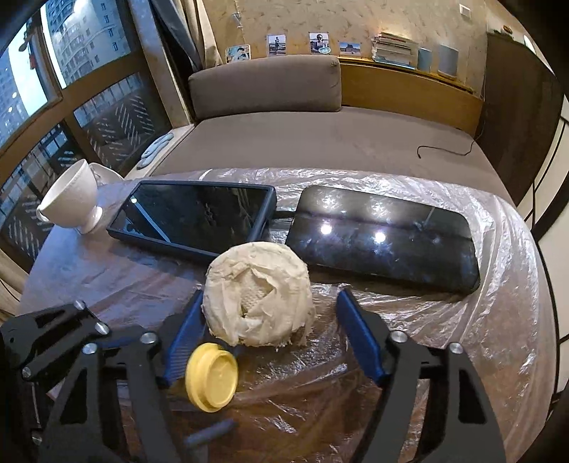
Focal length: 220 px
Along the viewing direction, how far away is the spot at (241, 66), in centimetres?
94.5 cm
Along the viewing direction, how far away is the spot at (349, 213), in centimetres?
13.7 cm
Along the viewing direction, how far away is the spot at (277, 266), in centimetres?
9.1 cm
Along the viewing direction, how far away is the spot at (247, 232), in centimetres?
12.9 cm
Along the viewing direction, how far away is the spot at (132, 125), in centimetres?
105.4 cm
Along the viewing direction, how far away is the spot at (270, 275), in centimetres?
8.9 cm
